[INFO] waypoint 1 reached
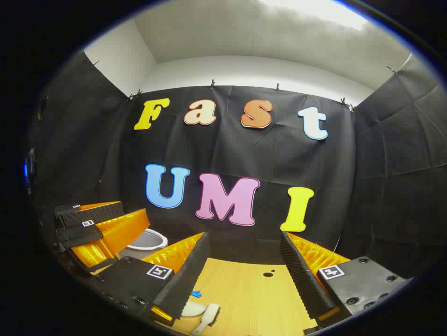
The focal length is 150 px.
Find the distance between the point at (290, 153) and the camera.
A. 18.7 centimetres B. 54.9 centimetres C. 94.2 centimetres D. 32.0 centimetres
C. 94.2 centimetres
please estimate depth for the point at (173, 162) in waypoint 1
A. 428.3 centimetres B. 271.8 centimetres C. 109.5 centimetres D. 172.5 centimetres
C. 109.5 centimetres
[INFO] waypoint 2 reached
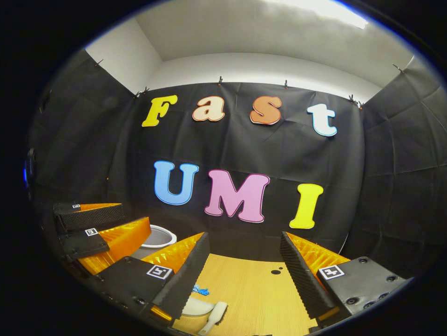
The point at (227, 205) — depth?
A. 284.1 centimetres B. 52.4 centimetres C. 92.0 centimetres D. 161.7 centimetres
C. 92.0 centimetres
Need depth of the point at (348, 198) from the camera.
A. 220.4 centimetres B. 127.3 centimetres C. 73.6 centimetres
C. 73.6 centimetres
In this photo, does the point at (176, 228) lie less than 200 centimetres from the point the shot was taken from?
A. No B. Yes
B. Yes
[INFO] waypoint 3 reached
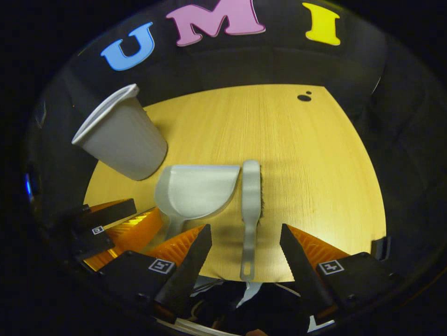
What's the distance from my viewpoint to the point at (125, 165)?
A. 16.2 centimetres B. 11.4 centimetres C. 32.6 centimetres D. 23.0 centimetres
C. 32.6 centimetres
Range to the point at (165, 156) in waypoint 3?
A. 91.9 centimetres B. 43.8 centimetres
B. 43.8 centimetres
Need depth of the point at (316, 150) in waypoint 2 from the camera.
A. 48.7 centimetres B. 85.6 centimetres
B. 85.6 centimetres
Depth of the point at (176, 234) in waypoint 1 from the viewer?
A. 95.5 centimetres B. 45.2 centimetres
A. 95.5 centimetres
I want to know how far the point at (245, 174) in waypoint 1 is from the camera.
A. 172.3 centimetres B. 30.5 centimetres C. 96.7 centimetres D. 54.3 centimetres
C. 96.7 centimetres
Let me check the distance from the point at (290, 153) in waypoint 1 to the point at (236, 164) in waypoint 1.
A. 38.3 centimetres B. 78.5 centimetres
A. 38.3 centimetres
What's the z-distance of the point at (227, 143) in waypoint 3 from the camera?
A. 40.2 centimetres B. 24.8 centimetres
A. 40.2 centimetres
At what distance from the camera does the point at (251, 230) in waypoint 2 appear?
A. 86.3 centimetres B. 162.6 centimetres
A. 86.3 centimetres
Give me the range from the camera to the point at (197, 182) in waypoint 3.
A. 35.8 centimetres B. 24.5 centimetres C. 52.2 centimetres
A. 35.8 centimetres
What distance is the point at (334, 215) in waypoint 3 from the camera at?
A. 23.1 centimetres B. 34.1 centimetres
A. 23.1 centimetres
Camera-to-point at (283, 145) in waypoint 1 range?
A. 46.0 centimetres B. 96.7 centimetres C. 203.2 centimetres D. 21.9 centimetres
B. 96.7 centimetres
